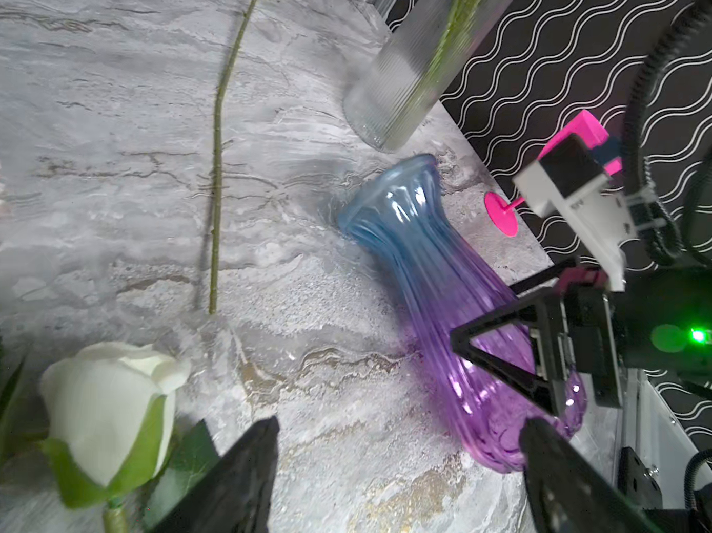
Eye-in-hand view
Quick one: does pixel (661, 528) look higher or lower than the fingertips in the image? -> Lower.
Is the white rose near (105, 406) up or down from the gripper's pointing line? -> Down.
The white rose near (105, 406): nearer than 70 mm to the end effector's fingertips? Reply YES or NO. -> NO.
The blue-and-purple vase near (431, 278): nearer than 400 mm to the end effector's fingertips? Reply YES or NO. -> YES.
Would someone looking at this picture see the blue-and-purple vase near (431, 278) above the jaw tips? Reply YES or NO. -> YES.
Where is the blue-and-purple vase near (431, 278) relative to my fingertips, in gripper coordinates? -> Right by 25 mm, down by 63 mm, forward by 184 mm.
